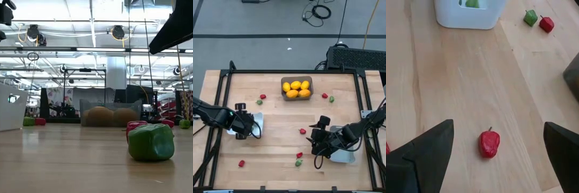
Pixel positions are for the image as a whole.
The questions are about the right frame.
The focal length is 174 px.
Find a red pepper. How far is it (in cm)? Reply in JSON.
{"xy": [490, 143], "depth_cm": 23.0}
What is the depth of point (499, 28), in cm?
38.9
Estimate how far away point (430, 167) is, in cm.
7.0
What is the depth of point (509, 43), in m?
0.370
